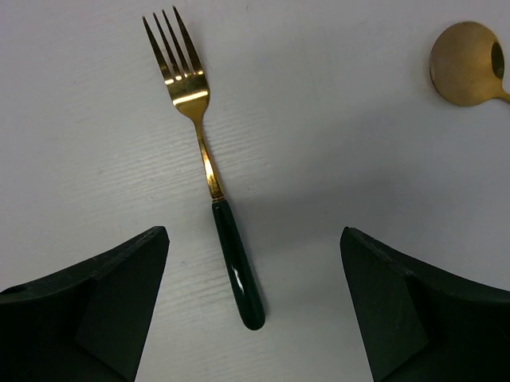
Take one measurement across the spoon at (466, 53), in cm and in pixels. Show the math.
Actual size ~ 4.4 cm
Opposite edges: (465, 21), (470, 105)
Apparent size = sqrt((470 - 465)**2 + (105 - 21)**2) = 84 px
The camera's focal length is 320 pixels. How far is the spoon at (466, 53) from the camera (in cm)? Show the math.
Depth = focal length * actual size / apparent size = 320 * 4.4 / 84 = 16.8 cm
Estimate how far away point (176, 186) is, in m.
0.192
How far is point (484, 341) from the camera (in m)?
0.055
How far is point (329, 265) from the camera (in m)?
0.190
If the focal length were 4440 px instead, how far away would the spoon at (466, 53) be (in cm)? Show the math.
Depth = focal length * actual size / apparent size = 4440 * 4.4 / 84 = 232.6 cm
